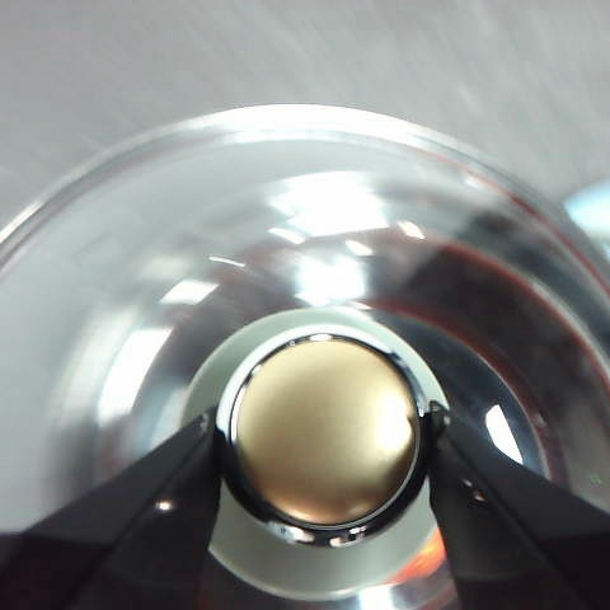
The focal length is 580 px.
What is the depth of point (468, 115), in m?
0.493
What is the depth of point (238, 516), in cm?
12.1
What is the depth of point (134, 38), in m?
0.536
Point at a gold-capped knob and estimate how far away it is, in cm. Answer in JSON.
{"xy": [328, 432], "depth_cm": 11.3}
